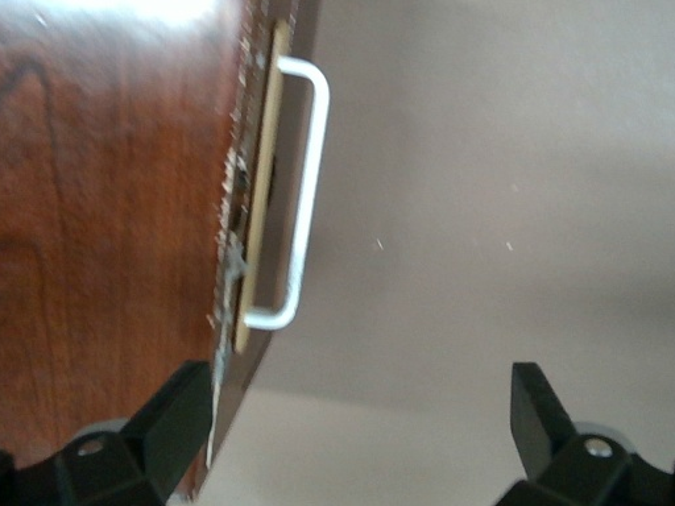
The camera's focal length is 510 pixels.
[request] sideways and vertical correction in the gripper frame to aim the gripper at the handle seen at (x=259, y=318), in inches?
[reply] left by 2.9, then down by 1.0
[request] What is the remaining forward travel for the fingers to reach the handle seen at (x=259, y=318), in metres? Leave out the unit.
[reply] 0.148
